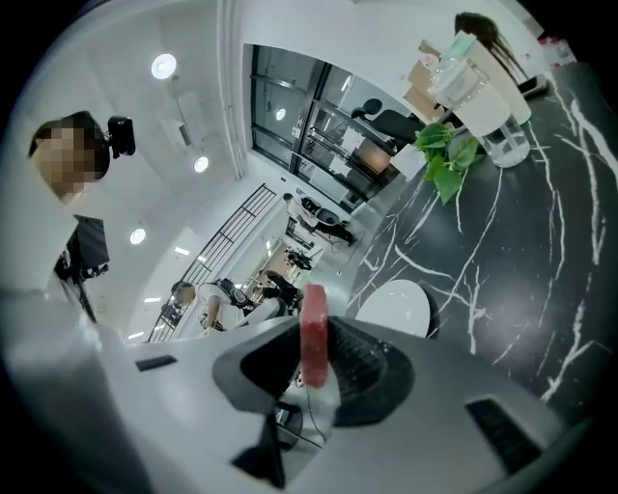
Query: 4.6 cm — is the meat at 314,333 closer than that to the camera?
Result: no
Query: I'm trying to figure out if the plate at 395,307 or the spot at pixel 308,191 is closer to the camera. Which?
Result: The plate at 395,307, it seems.
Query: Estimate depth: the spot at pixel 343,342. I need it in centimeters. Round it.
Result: Somewhere near 8 cm.
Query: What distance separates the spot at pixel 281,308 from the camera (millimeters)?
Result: Roughly 192 mm.
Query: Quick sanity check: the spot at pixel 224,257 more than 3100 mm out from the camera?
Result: yes
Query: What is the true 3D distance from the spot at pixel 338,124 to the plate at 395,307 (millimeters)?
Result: Estimated: 3691 mm.
